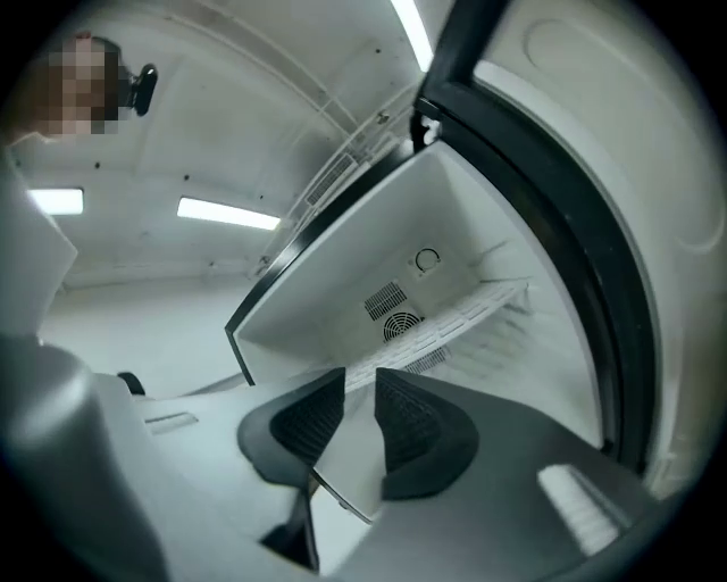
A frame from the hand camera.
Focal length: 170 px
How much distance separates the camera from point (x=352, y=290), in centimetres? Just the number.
38.0

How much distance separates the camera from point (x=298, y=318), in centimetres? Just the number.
33.2

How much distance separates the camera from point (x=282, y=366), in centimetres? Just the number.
27.4

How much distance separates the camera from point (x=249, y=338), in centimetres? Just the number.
25.4

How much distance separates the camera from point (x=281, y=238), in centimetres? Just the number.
287.7

